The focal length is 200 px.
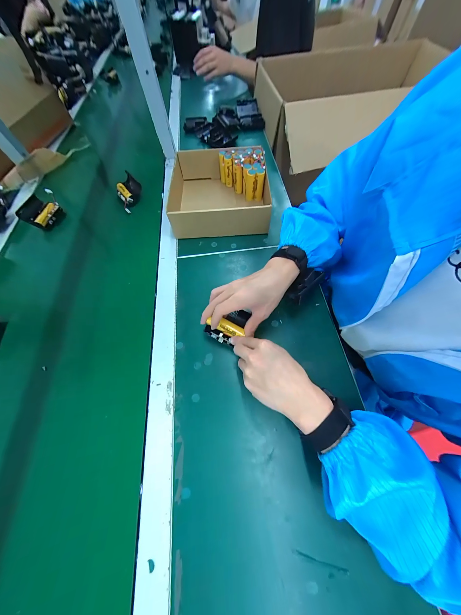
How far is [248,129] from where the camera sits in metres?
0.71

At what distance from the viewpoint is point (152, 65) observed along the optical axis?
483 mm

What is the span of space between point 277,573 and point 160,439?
21.1 cm

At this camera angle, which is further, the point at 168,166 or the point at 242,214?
the point at 168,166

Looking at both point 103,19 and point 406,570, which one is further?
point 103,19

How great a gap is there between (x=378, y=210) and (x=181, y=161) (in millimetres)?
521

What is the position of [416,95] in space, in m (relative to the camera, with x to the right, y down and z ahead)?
(0.196, -0.223, 0.212)

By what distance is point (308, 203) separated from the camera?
34.9 centimetres

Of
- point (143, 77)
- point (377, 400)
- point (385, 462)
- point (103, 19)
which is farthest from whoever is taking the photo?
point (103, 19)

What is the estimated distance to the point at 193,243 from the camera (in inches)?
19.27

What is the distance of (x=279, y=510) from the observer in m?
0.27

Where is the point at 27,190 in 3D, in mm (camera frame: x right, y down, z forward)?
(-628, -361, 622)

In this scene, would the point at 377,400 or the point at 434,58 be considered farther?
the point at 434,58

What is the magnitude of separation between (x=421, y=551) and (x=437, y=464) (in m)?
0.09

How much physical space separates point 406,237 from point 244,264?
29.7 cm

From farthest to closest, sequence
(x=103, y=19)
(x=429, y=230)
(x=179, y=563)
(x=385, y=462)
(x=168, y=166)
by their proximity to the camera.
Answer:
(x=103, y=19) > (x=168, y=166) > (x=179, y=563) > (x=385, y=462) > (x=429, y=230)

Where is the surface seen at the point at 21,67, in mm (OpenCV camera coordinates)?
(-693, -799, 668)

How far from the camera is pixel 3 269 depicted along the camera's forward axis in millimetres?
539

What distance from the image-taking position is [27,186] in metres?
0.63

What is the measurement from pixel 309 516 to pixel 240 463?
0.10 metres

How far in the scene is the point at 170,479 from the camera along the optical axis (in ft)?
0.93

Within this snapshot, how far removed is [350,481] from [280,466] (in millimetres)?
122

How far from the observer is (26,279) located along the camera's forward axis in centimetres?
56.6
